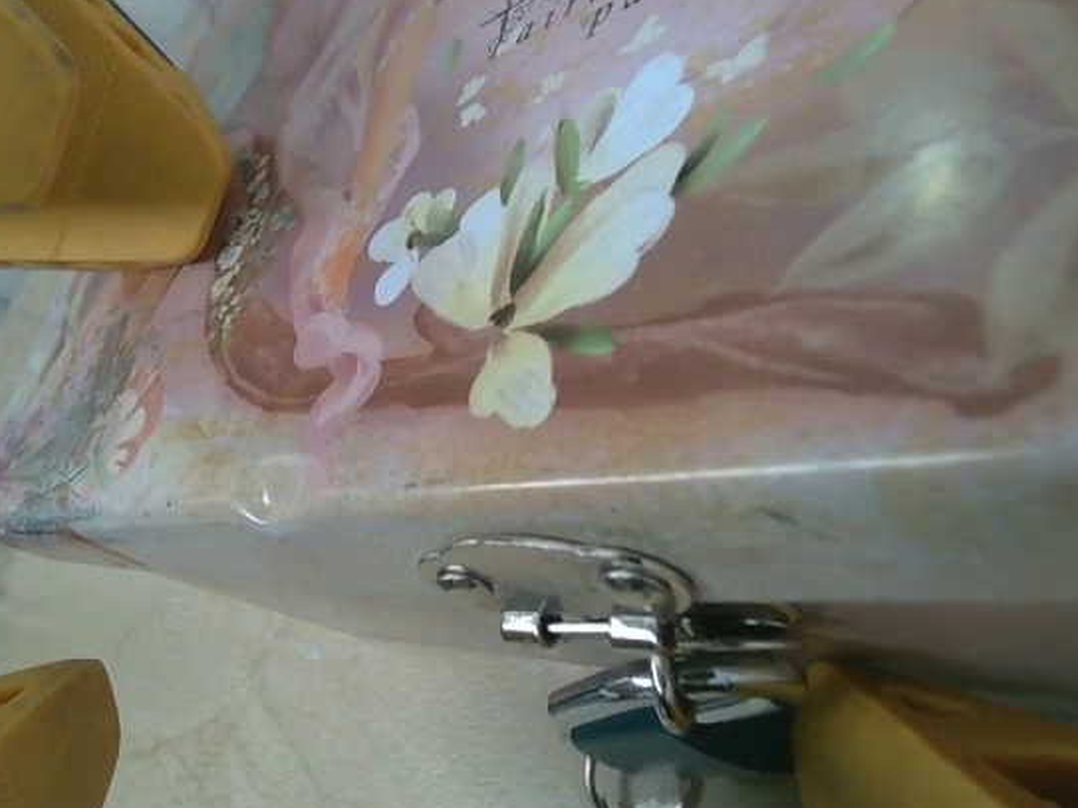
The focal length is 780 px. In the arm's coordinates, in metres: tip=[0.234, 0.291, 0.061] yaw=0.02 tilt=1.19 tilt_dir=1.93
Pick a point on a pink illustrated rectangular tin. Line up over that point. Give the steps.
Pink illustrated rectangular tin: at (711, 479)
Spot straight below the gripper: (614, 758)
Error right in the image ≈ 0.048 m
Error up in the image ≈ -0.001 m
Image right, in the arm's axes = (cos(yaw), sin(yaw)) = (cos(0.02), sin(0.02)) = (1.000, 0.020)
Image up, in the arm's axes = (-sin(yaw), cos(yaw)) = (-0.020, 1.000)
Move = error right * image right + error up * image up = 0.048 * (1.000, 0.020) + (-0.001) * (-0.020, 1.000) = (0.048, 0.000) m
Target = tip + move = (0.234, 0.291) + (0.048, 0.000) = (0.282, 0.291) m
Length of the move = sqrt(0.048^2 + 0.000^2) = 0.048 m
Lined up already (within 0.02 m)? 0.048 >= 0.02, so no
